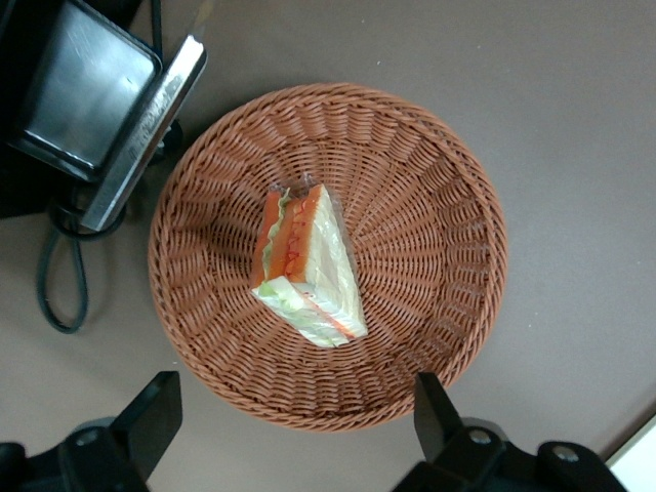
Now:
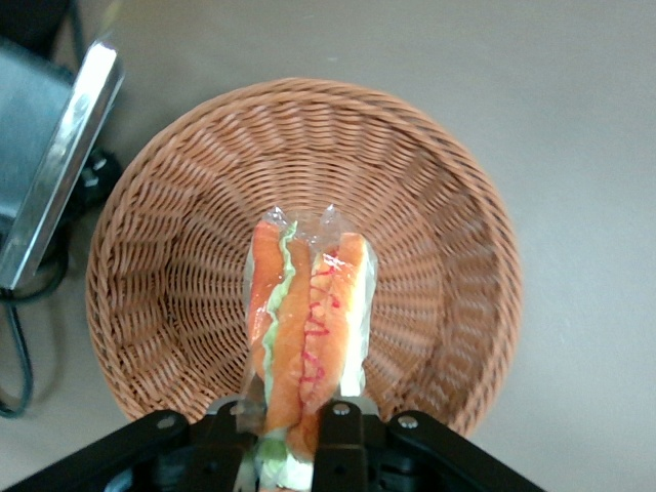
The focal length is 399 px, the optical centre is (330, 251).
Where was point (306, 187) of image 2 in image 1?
[341, 173]
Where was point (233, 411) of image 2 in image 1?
on the gripper
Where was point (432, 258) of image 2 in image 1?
[435, 247]
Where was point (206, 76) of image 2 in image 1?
[265, 62]
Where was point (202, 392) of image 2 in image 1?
[230, 332]
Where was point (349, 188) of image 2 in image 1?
[376, 179]
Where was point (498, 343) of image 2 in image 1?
[479, 322]
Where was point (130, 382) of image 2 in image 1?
[177, 317]
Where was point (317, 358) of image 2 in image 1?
moved
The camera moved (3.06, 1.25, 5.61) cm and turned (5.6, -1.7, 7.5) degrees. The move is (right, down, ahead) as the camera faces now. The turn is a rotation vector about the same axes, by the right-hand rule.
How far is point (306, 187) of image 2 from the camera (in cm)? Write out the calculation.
Match in image 1: (341, 173)
Lens distortion: small
With the camera's turn undone = (341, 173) rotated by (-5.6, 1.7, -7.5) degrees = (345, 211)
Disparity in x = 345 − 306 = 39 px
Pixels from centre = 345 − 330 = 15 px
Depth = (focal length × move right − pixels from centre × move ahead) ÷ disparity = (399 × 3.06 − 15 × 5.61) ÷ 39 = (1220.94 − 84.15) ÷ 39 = 1136.79 ÷ 39 = 29.1 cm
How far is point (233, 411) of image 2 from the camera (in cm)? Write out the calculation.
Match in image 1: it moves with the camera, so can't triangulate
Depth ≈ 11.5 cm
